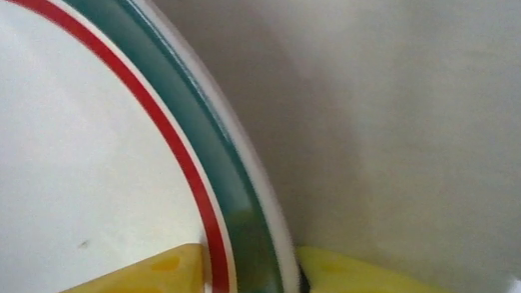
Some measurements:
What do the fingertips have to move, sideways, up/down and forward/back, to reach the plate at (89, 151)?
A. 1.7 in to the left, then 0.7 in up, then 0.9 in forward
B. 1.7 in to the right, then 0.7 in up, then 0.9 in forward
A
